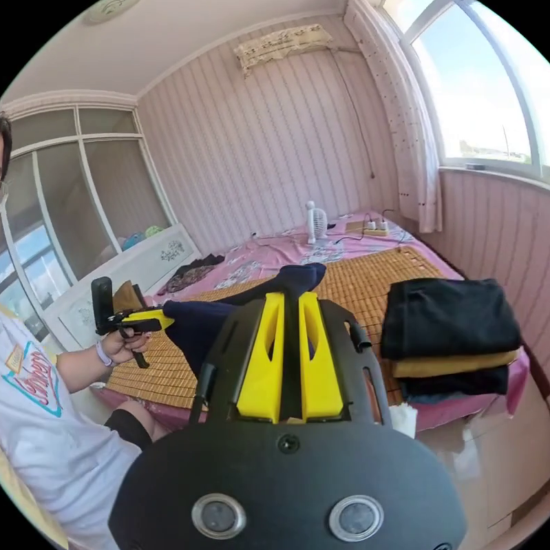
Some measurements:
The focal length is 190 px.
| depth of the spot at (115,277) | 1.55 m |
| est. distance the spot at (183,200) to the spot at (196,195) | 0.23 m |
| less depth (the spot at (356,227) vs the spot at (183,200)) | the spot at (356,227) |
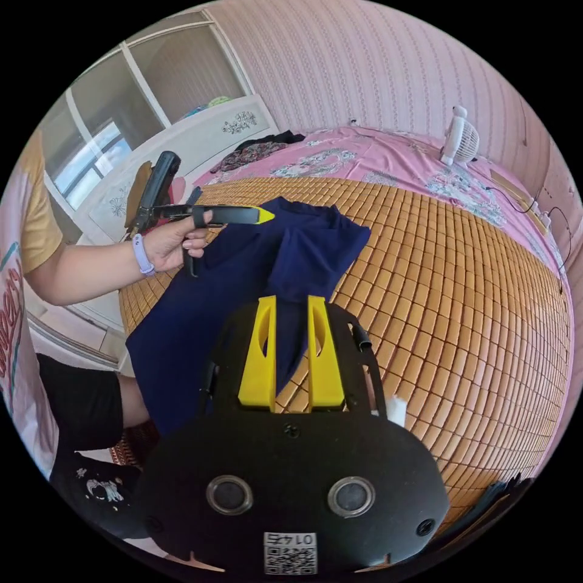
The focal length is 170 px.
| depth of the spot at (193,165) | 1.07 m |
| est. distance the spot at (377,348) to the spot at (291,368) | 0.14 m |
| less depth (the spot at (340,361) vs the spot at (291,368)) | the spot at (340,361) |
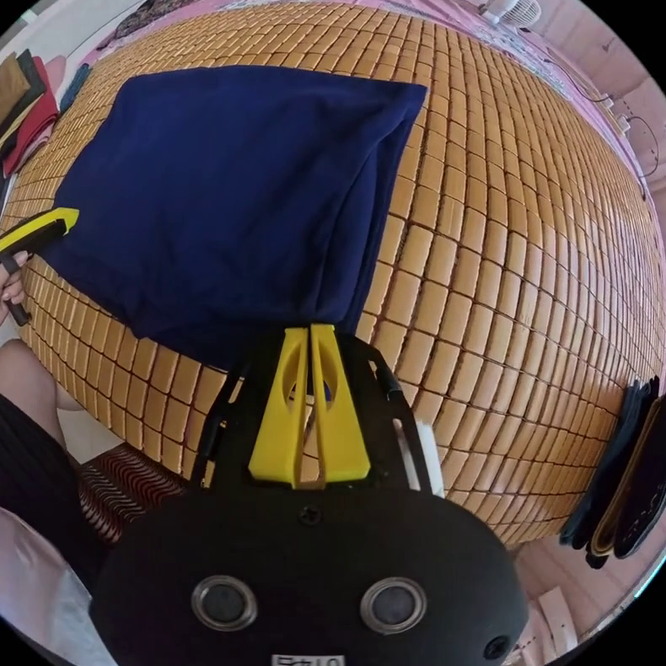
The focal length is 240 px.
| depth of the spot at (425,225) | 0.19 m |
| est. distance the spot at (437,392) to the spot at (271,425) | 0.16 m |
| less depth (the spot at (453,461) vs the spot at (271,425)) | the spot at (271,425) |
